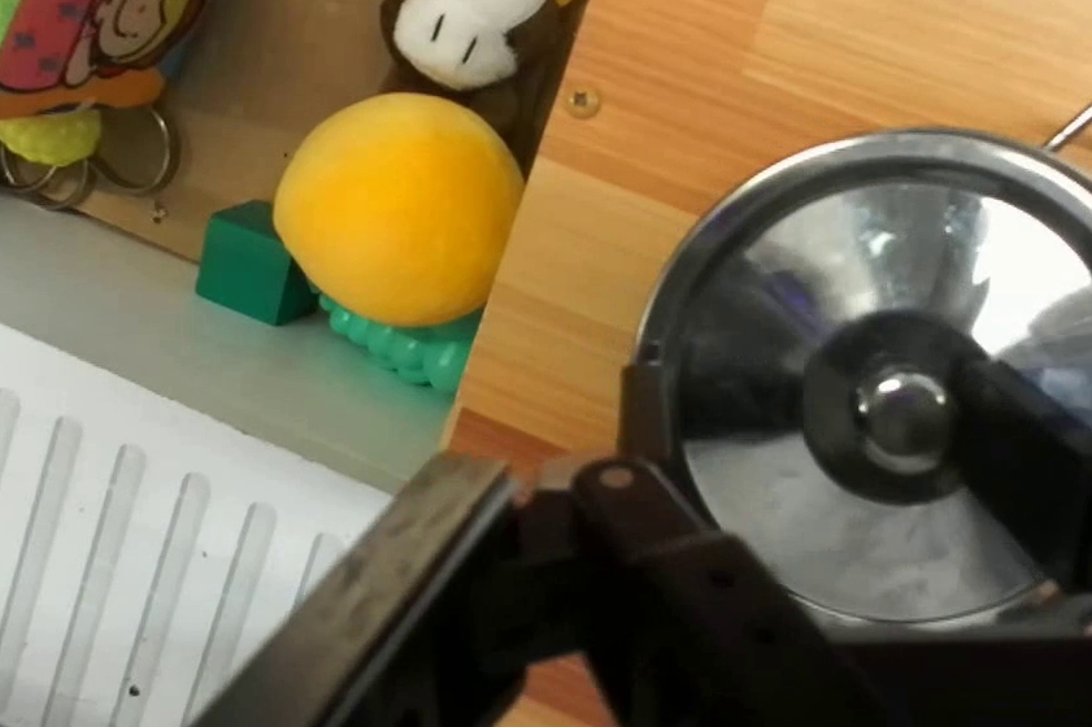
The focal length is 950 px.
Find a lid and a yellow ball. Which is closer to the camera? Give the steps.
Lid: at (913, 235), depth ≈ 16.6 cm
Yellow ball: at (399, 192), depth ≈ 24.6 cm
Depths: 16.6 < 24.6
Closer to the camera: lid
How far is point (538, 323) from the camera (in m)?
0.22
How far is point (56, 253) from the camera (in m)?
0.31
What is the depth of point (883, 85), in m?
0.20
